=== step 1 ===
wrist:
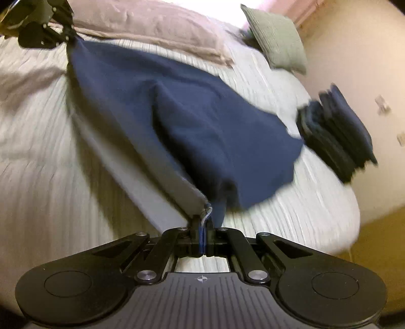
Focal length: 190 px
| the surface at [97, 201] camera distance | 21.4 cm |
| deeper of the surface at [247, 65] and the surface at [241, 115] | the surface at [247, 65] |
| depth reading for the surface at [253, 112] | 47.6 cm |
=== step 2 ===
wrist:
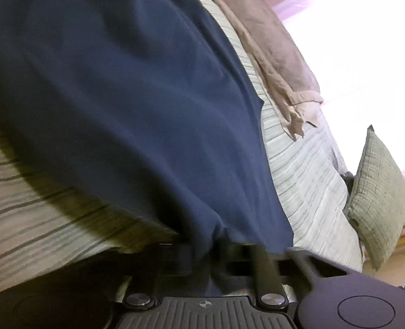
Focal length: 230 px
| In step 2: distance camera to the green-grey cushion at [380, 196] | 54.4 cm |
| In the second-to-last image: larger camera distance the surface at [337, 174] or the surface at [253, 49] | the surface at [253, 49] |
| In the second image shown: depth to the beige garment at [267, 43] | 48.3 cm |
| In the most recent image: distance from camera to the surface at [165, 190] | 11.5 cm |
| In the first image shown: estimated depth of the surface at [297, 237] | 34.2 cm |
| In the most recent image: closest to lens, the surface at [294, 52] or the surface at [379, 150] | the surface at [294, 52] |
